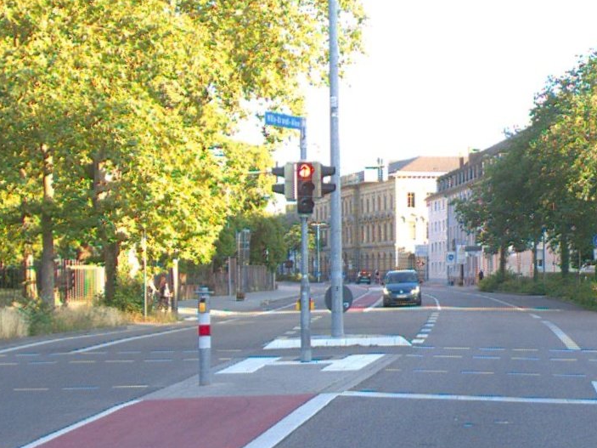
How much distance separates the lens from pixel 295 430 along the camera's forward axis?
13088mm

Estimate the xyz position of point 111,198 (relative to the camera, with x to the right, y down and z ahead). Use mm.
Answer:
(-6703, -851, 51593)

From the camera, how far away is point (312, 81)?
55558 millimetres

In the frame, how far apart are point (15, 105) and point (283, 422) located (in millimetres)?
25563

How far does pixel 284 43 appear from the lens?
171 feet

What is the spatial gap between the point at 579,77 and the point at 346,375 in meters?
45.5

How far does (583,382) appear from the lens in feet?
62.0

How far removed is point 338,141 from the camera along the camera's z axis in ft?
95.6

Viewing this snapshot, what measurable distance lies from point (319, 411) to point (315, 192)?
8.42 m

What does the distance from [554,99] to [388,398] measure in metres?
48.0

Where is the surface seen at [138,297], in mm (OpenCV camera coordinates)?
(-5706, 2557, 51042)

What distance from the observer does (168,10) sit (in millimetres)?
43574

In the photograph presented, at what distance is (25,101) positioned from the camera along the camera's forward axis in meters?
37.7

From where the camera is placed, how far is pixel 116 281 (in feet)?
168

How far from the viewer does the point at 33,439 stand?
13475mm

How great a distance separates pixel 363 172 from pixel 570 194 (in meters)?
9.54

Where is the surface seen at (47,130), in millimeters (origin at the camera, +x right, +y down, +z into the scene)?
(-6669, -2379, 38585)
